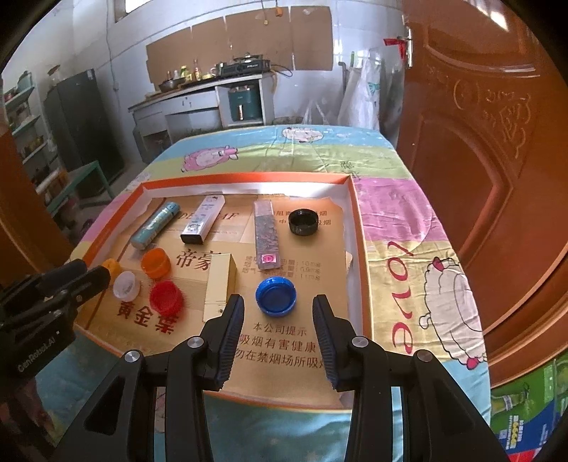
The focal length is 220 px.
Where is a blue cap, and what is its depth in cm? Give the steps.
Pixel: (276, 296)
Edges: (270, 277), (283, 316)
Size in the image = sqrt((283 - 270)**2 + (316 - 277)**2) = 41 px
Actual size ~ 3.1 cm
Depth = focal length * actual size / size in the image = 220 * 3.1 / 41 = 16.6 cm
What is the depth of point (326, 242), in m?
0.207
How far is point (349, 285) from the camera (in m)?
0.174
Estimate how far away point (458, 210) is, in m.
0.444
